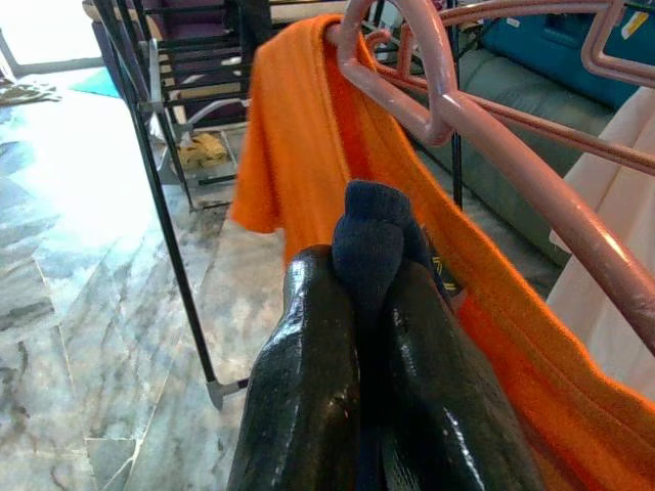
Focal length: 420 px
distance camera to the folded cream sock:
Not found
front-most of point (260, 317), the sock:
The sock
